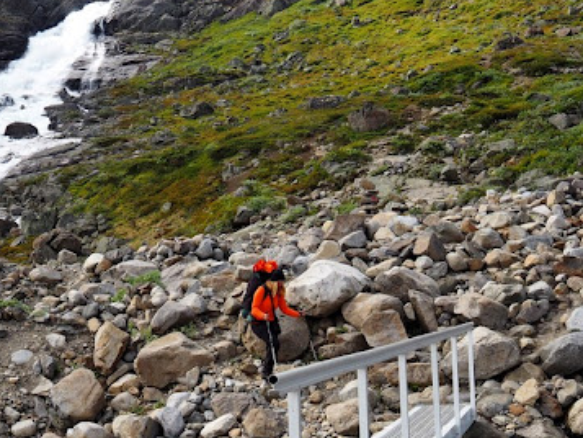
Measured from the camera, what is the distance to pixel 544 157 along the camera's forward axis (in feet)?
79.9

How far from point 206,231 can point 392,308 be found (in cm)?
1321

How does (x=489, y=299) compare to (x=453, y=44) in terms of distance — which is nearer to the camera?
(x=489, y=299)

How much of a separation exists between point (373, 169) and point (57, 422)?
1760cm

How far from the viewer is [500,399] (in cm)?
1119

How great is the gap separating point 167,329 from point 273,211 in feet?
37.3

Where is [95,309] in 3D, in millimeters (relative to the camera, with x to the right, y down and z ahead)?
(-4127, 1900, 14508)

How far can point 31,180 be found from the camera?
50462 mm

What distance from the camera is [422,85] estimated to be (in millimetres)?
42804

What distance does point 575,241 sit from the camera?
15093mm

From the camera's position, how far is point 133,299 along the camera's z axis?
14.5 meters

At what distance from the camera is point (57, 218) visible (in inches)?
1346

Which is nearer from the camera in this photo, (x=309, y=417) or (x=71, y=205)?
(x=309, y=417)

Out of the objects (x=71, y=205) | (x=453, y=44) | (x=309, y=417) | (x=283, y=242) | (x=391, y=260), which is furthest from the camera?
(x=453, y=44)

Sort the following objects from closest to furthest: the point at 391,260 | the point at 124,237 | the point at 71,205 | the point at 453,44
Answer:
the point at 391,260 < the point at 124,237 < the point at 71,205 < the point at 453,44

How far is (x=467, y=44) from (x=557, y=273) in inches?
2310

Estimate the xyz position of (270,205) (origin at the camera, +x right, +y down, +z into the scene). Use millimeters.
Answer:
(-769, -470, 24966)

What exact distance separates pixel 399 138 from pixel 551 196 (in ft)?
44.0

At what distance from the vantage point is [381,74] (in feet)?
230

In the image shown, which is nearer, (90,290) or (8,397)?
(8,397)

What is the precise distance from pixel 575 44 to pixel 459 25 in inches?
1202

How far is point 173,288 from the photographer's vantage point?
14874mm

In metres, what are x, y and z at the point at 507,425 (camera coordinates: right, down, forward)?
(3.15, 3.05, 10.67)
